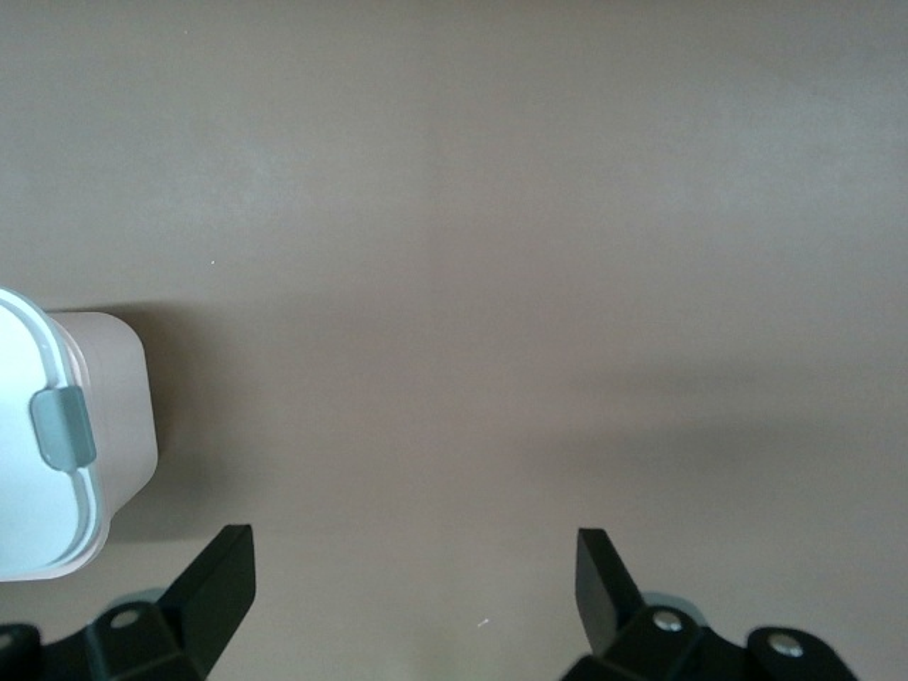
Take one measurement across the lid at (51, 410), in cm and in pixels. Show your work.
Real size ~ 20.8 cm
Edge pixels: (51, 321), (51, 576)
Apparent size = 576 - 321 = 255 px
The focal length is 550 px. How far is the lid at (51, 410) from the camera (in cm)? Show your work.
Distance from the camera = focal length * real size / apparent size = 550 * 20.8 / 255 = 44.9 cm
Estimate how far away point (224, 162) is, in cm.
53.9
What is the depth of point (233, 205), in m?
0.547
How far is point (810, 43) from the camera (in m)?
0.519
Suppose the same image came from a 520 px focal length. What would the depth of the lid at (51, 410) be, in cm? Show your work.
Distance from the camera = focal length * real size / apparent size = 520 * 20.8 / 255 = 42.4 cm
